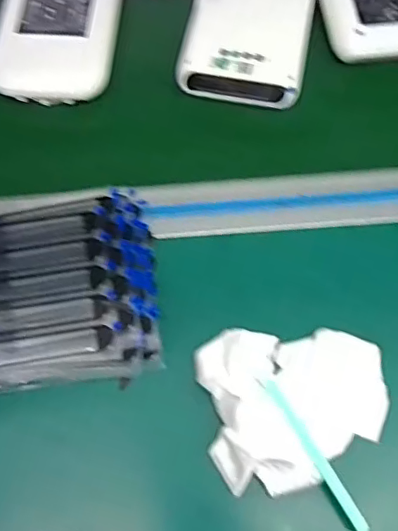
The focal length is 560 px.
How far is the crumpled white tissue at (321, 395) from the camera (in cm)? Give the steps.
Edges: (195, 378), (384, 378)
Physical span ≈ 11.3 cm
Apparent span = 384 - 195 = 189 px
Depth = focal length * physical span / apparent span = 560 * 11.3 / 189 = 33.5 cm
